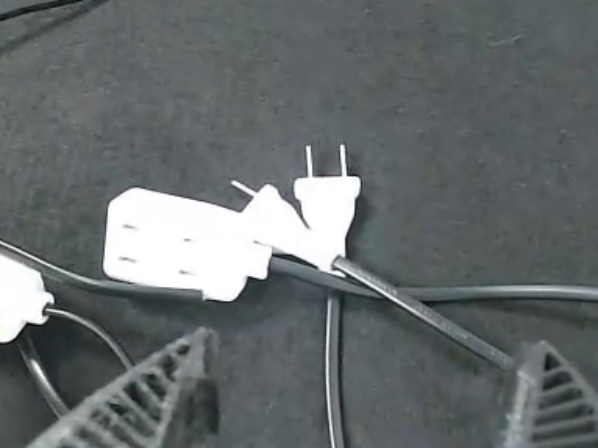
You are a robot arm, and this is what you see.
Operator: Which one is more distant from the lens: the point at (231, 103) or the white outlet socket at (180, 244)? Answer in a sentence.
Robot: Checking the point at (231, 103) against the white outlet socket at (180, 244), the farther from the camera turns out to be the point at (231, 103).
Operator: How much distance separates the camera from the point at (473, 208)? (in mm) Tell me briefly.
Robot: The point at (473, 208) appears at a camera distance of 260mm.
Operator: Distance from camera: which is greater, the point at (153, 63) or the point at (475, 394)? Answer in a sentence.
Robot: In terms of distance to the camera, between the point at (153, 63) and the point at (475, 394) the larger belongs to the point at (153, 63).
Operator: Can you tell if the point at (277, 376) is closer to the camera than the point at (297, 19)? Write 1 for yes and 0 for no.
Robot: 1
Operator: How far is the point at (367, 236) from me, looking through this camera? (in mm) Answer in a sentence.
Robot: The picture puts the point at (367, 236) at a depth of 258mm.
